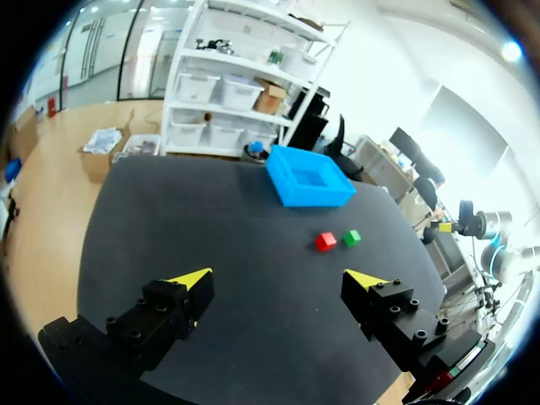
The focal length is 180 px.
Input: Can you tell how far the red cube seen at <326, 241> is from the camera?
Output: ~0.362 metres
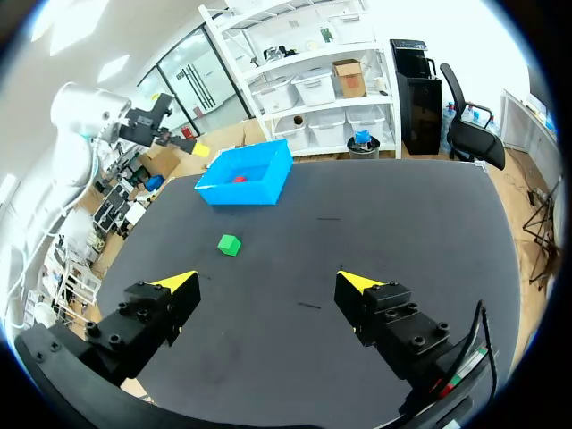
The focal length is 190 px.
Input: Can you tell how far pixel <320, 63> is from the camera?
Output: ~1.291 metres
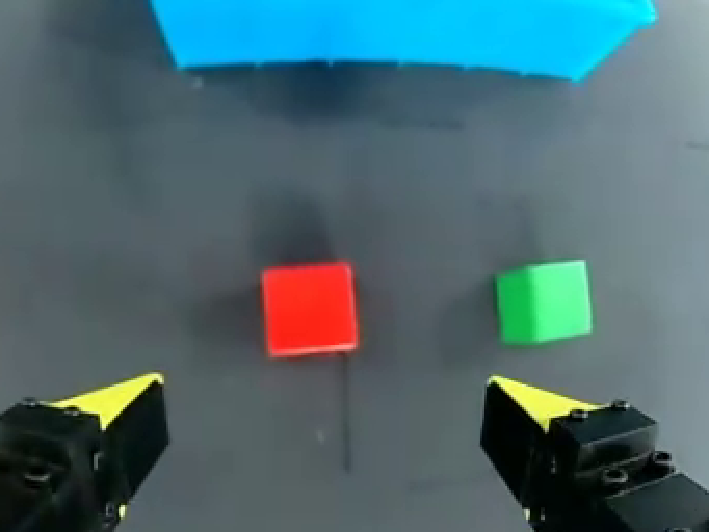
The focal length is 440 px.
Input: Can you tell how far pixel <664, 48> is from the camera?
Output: ~0.239 metres
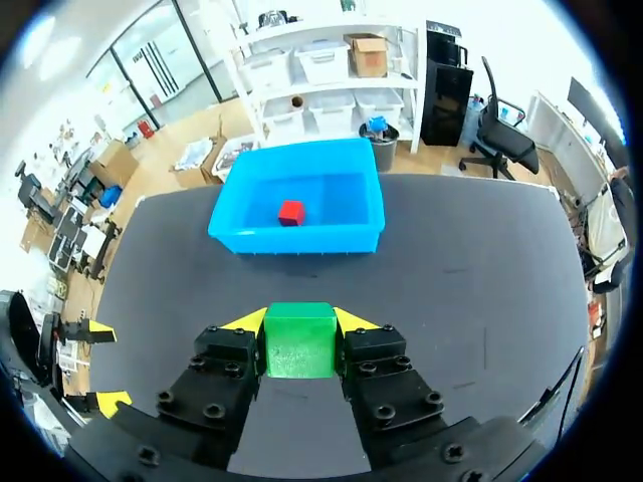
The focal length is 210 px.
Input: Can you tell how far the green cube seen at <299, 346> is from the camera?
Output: ~0.086 metres
